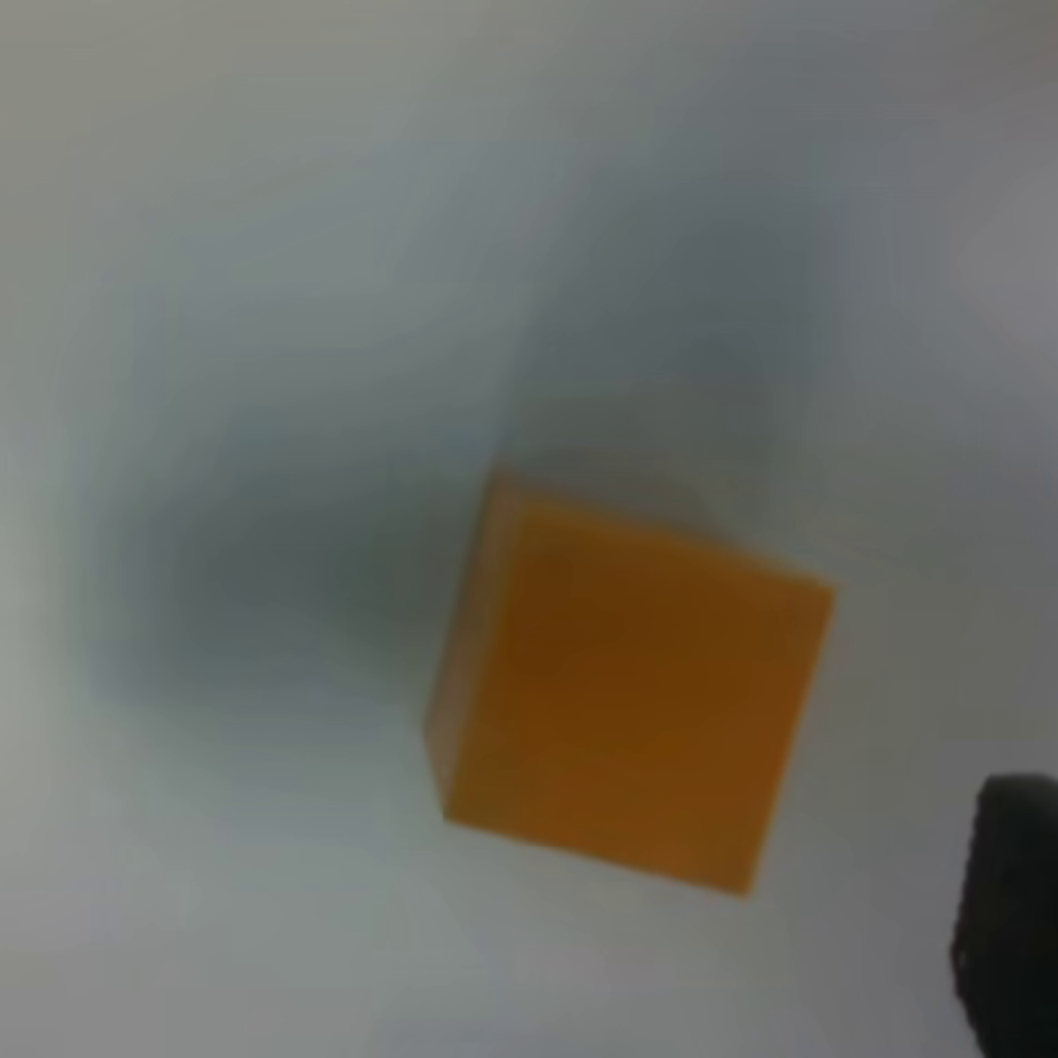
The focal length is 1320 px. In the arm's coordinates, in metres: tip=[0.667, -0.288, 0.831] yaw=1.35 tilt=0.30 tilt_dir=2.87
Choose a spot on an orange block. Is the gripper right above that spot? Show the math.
Orange block: at (629, 662)
Going straight down, the gripper lands at: (390, 705)
Offset right in the image ≈ 0.026 m
Offset up in the image ≈ 0.013 m
Image right, in the arm's axes = (cos(yaw), sin(yaw)) = (cos(1.35), sin(1.35)) = (0.219, 0.976)
Image up, in the arm's axes = (-sin(yaw), cos(yaw)) = (-0.976, 0.219)
Move = offset right × image right + offset up × image up = 0.026 × (0.219, 0.976) + 0.013 × (-0.976, 0.219) = (-0.007, 0.028) m
Goal = tip + move = (0.667, -0.288) + (-0.007, 0.028) = (0.660, -0.260) m
Length of the move = √((-0.007)² + 0.028²) = 0.029 m
Lined up (within 0.02 m)? 0.029 ≥ 0.02, so no
